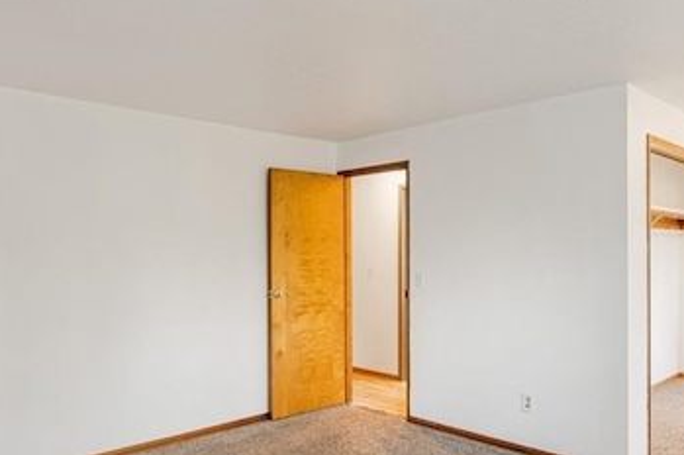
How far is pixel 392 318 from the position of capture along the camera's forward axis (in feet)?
20.7

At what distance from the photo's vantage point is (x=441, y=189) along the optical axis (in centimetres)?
443

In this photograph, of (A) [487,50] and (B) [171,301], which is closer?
(A) [487,50]

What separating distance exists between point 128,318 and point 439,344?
7.43 feet

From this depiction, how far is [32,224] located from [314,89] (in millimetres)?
1925

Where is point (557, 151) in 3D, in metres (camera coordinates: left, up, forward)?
(-1.39, 0.48, 3.71)

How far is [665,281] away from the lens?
5868 mm

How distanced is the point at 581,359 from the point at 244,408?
2.60 metres

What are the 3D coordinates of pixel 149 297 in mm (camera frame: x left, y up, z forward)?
(1353, -497, 4170)

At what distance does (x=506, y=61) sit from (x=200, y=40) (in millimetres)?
1552

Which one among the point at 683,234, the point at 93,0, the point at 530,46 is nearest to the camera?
the point at 93,0

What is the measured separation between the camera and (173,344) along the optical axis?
14.0 feet

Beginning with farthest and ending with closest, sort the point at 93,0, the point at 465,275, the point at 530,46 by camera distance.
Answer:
the point at 465,275, the point at 530,46, the point at 93,0

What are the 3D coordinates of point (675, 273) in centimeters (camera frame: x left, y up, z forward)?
(-356, -50, 604)

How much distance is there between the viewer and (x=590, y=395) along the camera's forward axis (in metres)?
3.47

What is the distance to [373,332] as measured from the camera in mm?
6477

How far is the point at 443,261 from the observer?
4.41 m

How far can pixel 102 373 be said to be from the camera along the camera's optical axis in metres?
3.92

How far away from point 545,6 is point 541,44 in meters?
0.44

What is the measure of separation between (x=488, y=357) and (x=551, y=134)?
159 cm

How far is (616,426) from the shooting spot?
11.0 ft

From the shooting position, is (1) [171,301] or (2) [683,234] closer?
(1) [171,301]

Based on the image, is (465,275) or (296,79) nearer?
(296,79)
